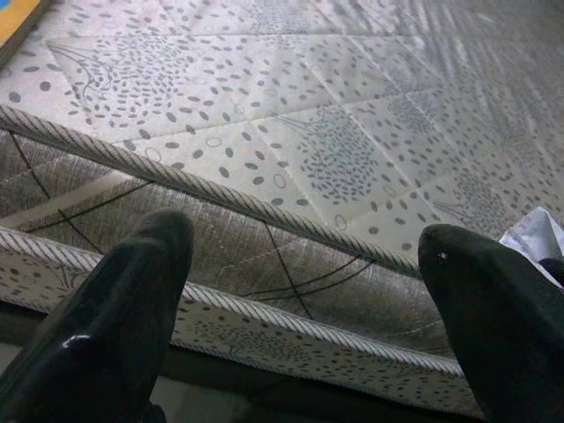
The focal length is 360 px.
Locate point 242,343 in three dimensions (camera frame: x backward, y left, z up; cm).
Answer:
(-28.3, 3.4, -10.4)

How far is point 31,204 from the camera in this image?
7.59 inches

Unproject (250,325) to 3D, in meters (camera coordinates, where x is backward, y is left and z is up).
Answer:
(-0.250, 0.025, -0.079)

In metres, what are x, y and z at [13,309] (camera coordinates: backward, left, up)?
(-0.293, 0.225, -0.080)

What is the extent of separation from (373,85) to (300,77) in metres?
0.085

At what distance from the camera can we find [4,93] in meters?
0.193

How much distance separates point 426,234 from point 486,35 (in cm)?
69.0

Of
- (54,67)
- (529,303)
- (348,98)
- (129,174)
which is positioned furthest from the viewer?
(348,98)

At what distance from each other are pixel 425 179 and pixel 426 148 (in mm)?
43

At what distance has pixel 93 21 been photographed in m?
0.253

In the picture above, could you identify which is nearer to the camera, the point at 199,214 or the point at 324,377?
the point at 199,214

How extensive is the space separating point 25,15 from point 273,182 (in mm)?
189

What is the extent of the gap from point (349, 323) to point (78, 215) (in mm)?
182

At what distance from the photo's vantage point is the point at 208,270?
0.722 ft

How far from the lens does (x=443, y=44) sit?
0.506 m

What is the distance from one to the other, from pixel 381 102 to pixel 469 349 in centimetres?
30.1

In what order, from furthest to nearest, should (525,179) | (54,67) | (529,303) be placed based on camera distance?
(525,179), (54,67), (529,303)

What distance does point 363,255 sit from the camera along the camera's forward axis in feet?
0.763

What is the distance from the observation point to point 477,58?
0.529 metres

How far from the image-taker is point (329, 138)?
0.914 ft

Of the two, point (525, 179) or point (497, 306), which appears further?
point (525, 179)

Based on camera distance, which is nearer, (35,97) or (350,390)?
(35,97)

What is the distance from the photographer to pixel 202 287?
226 mm
